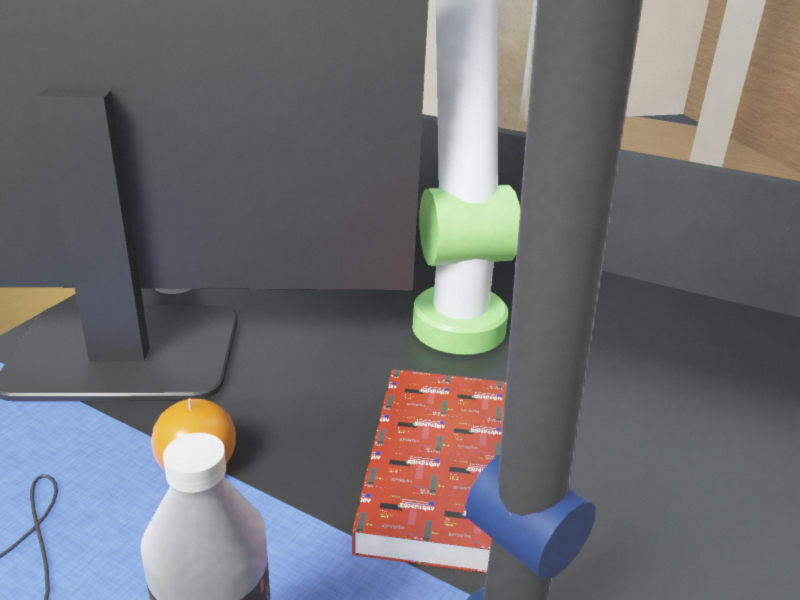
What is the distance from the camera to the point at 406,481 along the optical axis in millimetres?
622

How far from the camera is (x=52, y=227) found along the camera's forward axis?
2.392 feet

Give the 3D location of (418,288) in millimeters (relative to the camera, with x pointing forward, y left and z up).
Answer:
(957, -23, 14)

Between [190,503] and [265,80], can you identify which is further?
[265,80]

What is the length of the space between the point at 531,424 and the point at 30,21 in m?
0.537

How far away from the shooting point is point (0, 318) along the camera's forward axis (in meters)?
1.949

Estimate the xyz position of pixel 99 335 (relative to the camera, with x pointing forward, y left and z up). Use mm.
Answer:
(761, 299, -35)

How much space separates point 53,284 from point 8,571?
298mm

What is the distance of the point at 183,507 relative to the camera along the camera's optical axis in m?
0.388

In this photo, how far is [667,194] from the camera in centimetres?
93.7

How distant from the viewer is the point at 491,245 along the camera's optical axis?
780 mm

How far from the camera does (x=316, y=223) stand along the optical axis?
0.742 m

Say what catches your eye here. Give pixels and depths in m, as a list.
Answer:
- bottle (204, 531): 0.390 m

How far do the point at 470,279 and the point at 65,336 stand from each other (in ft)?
1.427

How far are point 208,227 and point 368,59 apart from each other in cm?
22.2

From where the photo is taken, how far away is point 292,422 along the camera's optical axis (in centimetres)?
72.2

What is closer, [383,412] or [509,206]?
[383,412]

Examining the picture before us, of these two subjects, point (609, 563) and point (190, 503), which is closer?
point (190, 503)
